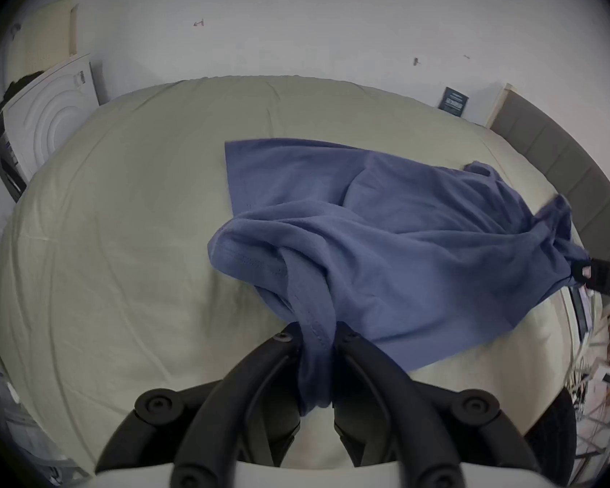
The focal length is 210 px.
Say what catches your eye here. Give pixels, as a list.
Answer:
- shirt (345,190)
- bunched hem (318,336)

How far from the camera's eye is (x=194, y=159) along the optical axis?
273mm

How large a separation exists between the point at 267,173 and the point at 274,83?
52.7 cm

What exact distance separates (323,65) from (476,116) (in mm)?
940

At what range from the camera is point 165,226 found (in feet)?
0.675

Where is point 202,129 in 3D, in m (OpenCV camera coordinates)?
(-0.202, -0.217, 0.327)

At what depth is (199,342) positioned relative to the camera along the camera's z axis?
0.495 feet

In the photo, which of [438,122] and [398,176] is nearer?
[398,176]

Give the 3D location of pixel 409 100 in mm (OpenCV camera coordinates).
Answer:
(430, -601, 649)

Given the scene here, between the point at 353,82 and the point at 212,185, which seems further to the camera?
the point at 353,82

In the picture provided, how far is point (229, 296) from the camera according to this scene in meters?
0.175

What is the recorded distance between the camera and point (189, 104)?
410 millimetres

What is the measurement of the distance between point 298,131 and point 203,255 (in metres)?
0.276

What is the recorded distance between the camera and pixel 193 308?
16.5cm

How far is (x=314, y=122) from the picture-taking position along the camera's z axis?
0.369 metres

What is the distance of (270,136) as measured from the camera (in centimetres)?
31.9

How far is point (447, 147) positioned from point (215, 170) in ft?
1.735

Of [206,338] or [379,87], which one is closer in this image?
[206,338]
